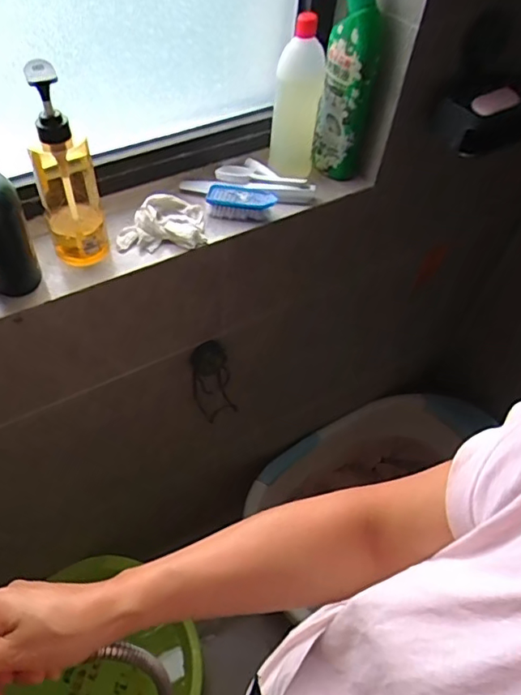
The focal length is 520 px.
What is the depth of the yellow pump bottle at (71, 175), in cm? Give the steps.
Endpoints: (35, 59), (88, 266)
True size ≈ 25.0 cm
Apparent size = sqrt((88 - 35)^2 + (266 - 59)^2) = 214 px
Distance = focal length * true size / apparent size = 520 * 25.0 / 214 = 60.7 cm
